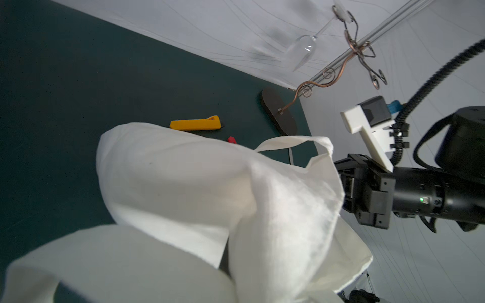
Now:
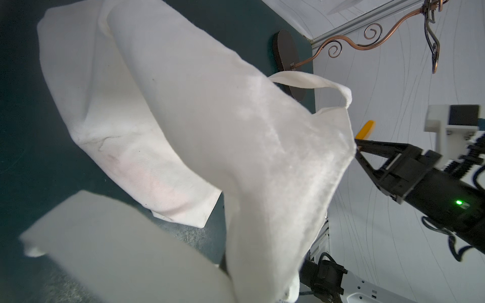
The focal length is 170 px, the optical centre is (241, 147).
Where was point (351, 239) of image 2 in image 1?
[394, 273]
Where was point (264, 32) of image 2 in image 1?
[251, 92]
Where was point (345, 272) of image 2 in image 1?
[378, 300]
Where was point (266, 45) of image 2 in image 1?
[255, 101]
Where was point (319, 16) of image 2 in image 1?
[295, 73]
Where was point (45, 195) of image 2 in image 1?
[103, 210]
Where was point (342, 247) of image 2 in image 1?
[388, 287]
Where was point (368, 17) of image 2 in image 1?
[335, 64]
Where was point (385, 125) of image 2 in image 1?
hidden
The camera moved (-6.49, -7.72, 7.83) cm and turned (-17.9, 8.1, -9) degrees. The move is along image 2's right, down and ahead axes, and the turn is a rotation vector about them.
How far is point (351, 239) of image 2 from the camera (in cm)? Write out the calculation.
Same point in image 1: (394, 273)
Lens distortion: small, but non-square pixels can throw off triangulation
Depth by eye ≈ 68.5 cm
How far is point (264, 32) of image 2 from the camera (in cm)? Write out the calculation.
Same point in image 1: (251, 92)
Lens distortion: small, but non-square pixels can throw off triangulation
Depth by eye ≈ 47.6 cm
